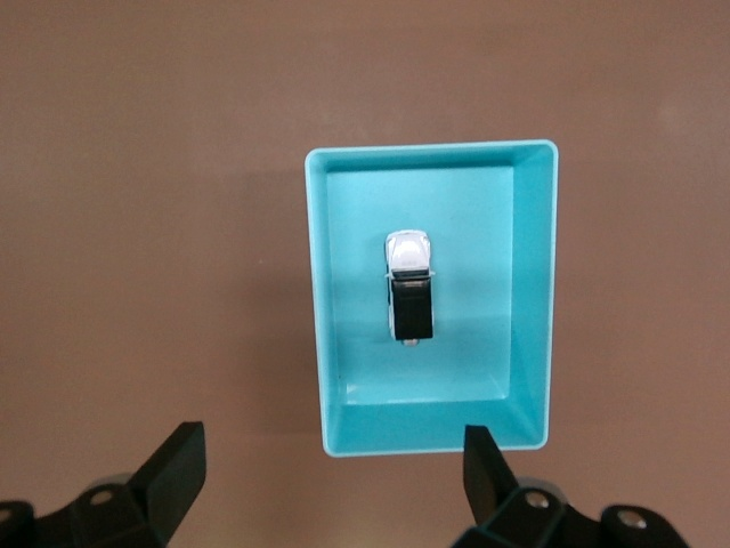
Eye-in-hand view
Q: distance between the bin walls at (434, 428) and the jeep at (408, 285)?
169 millimeters.
The jeep at (408, 285) and the spot at pixel (59, 370): which is further from the camera?
The spot at pixel (59, 370).
Distance of the spot at pixel (657, 142) from camera < 1000 millimeters?
Yes.
Depth estimate for the bin walls at (434, 428), please.
505 millimeters.
What depth does the camera see the spot at pixel (699, 241) at?
528 millimeters.
Estimate the camera's range to the spot at pixel (420, 226).
527 millimeters.
